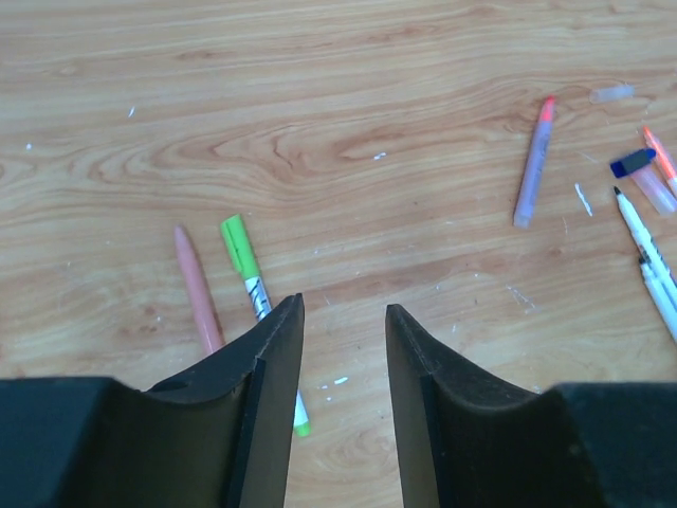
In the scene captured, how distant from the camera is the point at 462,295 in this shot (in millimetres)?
280

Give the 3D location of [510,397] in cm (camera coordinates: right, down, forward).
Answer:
(2.7, 2.3, 6.7)

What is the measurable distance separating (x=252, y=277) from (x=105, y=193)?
0.353ft

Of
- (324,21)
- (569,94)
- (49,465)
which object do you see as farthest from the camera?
(569,94)

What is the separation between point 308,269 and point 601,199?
8.83 inches

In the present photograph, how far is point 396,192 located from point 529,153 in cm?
10.6

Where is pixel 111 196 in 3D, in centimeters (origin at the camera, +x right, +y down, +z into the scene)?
(-14.7, -3.9, 25.7)

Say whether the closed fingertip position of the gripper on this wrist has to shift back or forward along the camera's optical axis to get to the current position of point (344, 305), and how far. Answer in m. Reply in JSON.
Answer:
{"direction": "forward", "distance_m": 0.119}

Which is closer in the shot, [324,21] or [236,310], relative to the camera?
[236,310]

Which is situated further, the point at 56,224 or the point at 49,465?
the point at 56,224

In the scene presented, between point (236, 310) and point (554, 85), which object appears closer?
point (236, 310)

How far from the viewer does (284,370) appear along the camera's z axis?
0.108 m

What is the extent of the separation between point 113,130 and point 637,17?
0.410 m

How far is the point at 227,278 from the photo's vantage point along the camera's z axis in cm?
26.0

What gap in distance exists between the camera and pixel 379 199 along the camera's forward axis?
0.282 metres

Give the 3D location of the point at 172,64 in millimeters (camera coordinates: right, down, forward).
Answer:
(-116, -130, 275)

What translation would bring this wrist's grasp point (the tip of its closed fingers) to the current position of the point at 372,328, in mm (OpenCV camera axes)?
(19, 27, 120)

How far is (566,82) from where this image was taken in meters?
0.316

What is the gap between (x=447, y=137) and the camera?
11.62 inches

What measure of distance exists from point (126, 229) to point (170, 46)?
128 millimetres

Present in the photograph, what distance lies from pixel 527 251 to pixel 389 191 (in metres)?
0.107

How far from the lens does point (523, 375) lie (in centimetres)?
27.8

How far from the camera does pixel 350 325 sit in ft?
0.876

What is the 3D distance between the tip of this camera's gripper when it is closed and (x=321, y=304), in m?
0.118

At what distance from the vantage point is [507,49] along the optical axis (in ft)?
1.025

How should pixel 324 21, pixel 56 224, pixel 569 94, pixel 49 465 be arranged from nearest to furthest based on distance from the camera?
1. pixel 49 465
2. pixel 56 224
3. pixel 324 21
4. pixel 569 94

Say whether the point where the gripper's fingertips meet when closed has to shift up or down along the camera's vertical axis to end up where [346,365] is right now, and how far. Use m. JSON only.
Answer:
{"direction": "down", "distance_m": 0.050}
